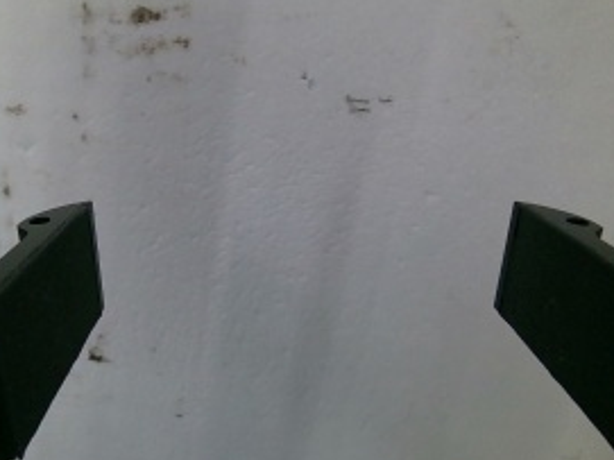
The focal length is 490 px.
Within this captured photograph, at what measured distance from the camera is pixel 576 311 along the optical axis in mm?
88

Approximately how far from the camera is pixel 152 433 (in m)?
0.201

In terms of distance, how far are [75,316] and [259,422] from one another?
13.0 cm

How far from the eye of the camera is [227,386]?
0.196 m

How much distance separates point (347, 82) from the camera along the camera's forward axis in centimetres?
17.0

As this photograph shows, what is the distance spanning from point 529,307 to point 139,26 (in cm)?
14.7

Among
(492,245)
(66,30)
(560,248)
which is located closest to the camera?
(560,248)

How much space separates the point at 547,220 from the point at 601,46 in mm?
109

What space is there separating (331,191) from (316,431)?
9.8cm

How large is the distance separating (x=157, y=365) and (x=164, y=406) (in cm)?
1.8

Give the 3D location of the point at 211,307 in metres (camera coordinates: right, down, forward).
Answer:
(-0.037, 0.030, 0.188)

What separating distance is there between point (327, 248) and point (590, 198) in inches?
3.67

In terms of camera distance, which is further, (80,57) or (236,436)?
(236,436)

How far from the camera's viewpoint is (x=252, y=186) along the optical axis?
17.8cm

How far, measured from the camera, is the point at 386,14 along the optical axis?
0.544 ft

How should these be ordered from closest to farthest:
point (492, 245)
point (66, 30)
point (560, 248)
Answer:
point (560, 248) → point (66, 30) → point (492, 245)

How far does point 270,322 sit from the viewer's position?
190 mm

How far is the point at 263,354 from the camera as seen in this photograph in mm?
193

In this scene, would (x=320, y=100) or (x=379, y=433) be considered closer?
(x=320, y=100)

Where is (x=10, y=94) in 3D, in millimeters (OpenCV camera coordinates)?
(-109, -50, 167)

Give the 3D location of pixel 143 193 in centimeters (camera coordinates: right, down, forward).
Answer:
(-6.1, -1.3, 17.7)

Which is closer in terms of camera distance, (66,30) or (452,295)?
(66,30)

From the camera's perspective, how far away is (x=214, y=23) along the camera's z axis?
0.164 metres
